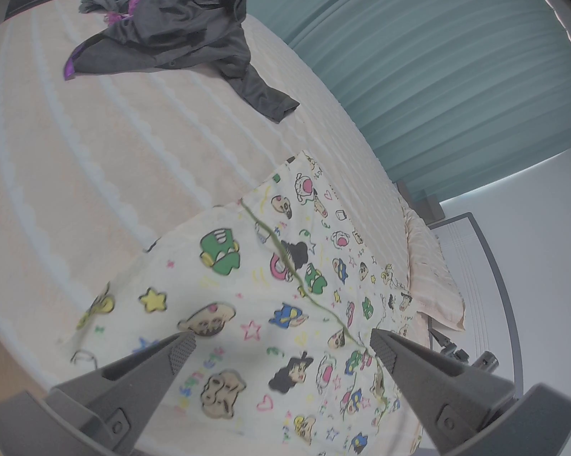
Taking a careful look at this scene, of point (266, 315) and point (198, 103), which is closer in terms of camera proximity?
point (266, 315)

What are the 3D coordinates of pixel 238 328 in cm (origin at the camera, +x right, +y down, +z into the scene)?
(-4.7, 10.0, 16.7)

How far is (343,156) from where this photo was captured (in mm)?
589

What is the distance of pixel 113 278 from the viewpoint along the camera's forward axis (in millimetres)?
112

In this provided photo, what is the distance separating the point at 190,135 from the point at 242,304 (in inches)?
8.67

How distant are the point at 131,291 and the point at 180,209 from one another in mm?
94

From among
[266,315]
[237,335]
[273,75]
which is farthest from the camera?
[273,75]

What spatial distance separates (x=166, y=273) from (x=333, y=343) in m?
0.247

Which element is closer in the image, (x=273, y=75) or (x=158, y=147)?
(x=158, y=147)

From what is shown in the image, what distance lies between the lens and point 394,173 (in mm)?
1464

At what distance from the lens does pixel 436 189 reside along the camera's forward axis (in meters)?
1.396

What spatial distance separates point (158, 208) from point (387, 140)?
5.282 feet

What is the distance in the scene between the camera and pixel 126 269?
123mm

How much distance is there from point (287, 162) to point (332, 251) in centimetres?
18.0

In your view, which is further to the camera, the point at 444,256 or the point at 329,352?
the point at 444,256

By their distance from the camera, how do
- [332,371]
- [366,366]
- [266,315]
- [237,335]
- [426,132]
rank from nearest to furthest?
[237,335]
[266,315]
[332,371]
[366,366]
[426,132]

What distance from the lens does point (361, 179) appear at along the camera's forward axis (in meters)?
0.644

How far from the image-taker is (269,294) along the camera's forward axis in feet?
0.667

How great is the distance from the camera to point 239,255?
0.635 ft

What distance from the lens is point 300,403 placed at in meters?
0.173

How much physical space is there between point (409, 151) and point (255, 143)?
4.972 feet

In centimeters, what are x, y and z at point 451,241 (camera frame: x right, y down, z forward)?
(113.3, 7.0, 100.9)

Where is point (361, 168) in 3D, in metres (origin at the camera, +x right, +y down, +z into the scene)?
(0.306, -0.240, 0.704)
